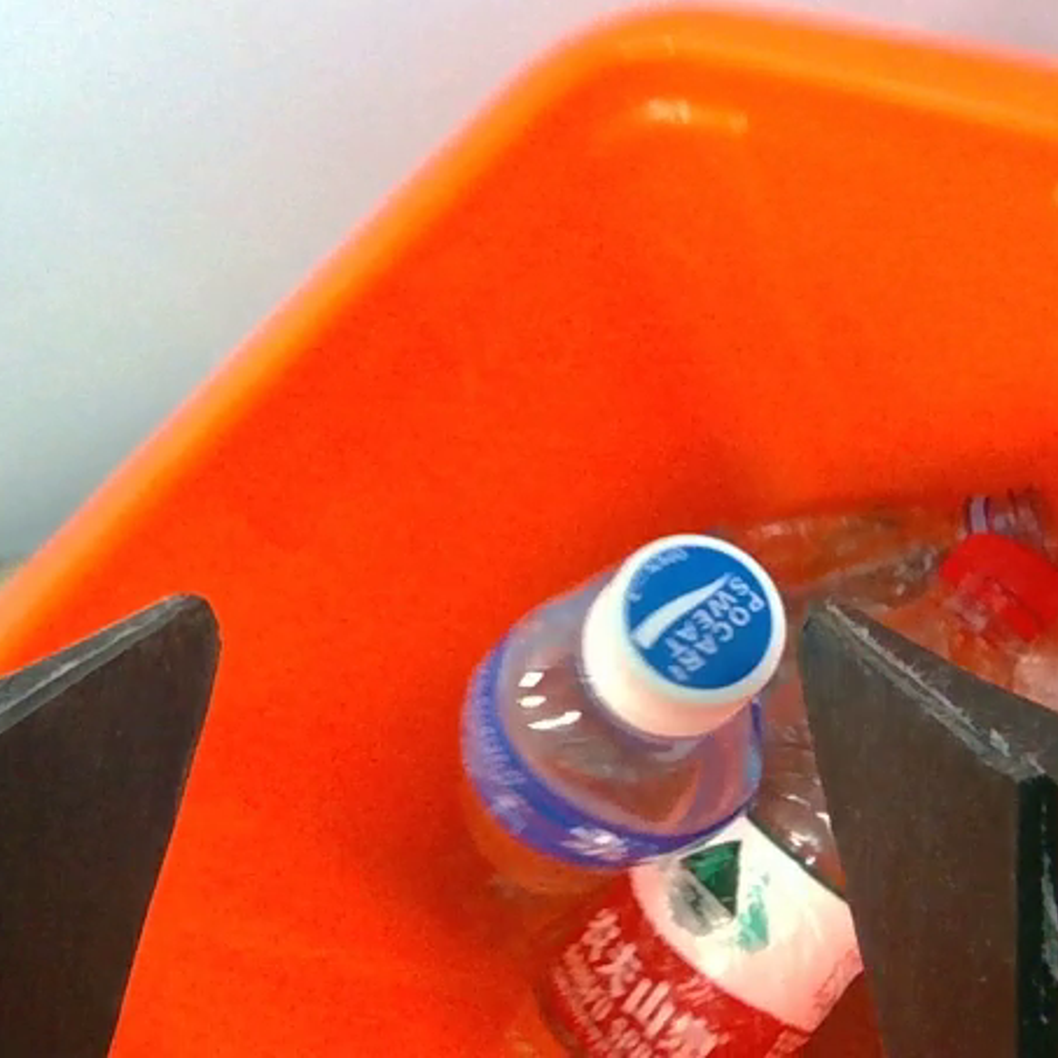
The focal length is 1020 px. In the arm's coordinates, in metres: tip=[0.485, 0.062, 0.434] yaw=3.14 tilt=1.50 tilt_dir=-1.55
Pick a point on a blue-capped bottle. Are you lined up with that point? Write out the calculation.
Blue-capped bottle: pixel (613, 767)
Going straight down, the gripper lands at: (769, 883)
Offset right in the picture ≈ -0.021 m
Offset up in the picture ≈ 0.016 m
Picture right, in the arm's axes = (cos(yaw), sin(yaw)) = (cos(3.14), sin(3.14)) = (-1.000, 0.002)
Picture up, in the arm's axes = (-sin(yaw), cos(yaw)) = (-0.002, -1.000)
Move = offset right × picture right + offset up × picture up = -0.021 × (-1.000, 0.002) + 0.016 × (-0.002, -1.000) = (0.021, -0.016) m
New position = tip + move = (0.485, 0.062) + (0.021, -0.016) = (0.506, 0.046) m
Distance to move = √(0.021² + (-0.016)²) = 0.026 m
Lined up (within 0.02 m)? 0.026 ≥ 0.02, so no
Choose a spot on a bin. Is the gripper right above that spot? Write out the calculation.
Bin: pixel (799, 265)
Going straight down, the gripper lands at: (769, 883)
Offset right in the picture ≈ 0.044 m
Offset up in the picture ≈ 0.171 m
Picture right, in the arm's axes = (cos(yaw), sin(yaw)) = (cos(3.14), sin(3.14)) = (-1.000, 0.002)
Picture up, in the arm's axes = (-sin(yaw), cos(yaw)) = (-0.002, -1.000)
Move = offset right × picture right + offset up × picture up = 0.044 × (-1.000, 0.002) + 0.171 × (-0.002, -1.000) = (-0.044, -0.171) m
New position = tip + move = (0.485, 0.062) + (-0.044, -0.171) = (0.441, -0.109) m
Distance to move = √((-0.044)² + (-0.171)²) = 0.177 m
Lined up (within 0.02 m)? 0.177 ≥ 0.02, so no
